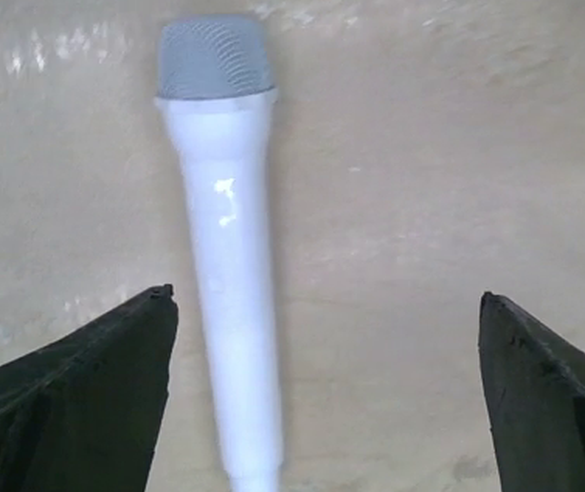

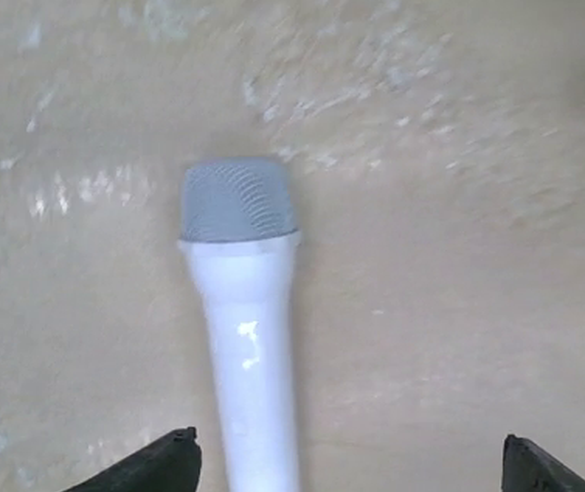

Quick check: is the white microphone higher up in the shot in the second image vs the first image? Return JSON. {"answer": "no"}
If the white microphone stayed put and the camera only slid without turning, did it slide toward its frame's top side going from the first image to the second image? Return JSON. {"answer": "yes"}
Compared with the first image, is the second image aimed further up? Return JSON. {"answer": "yes"}
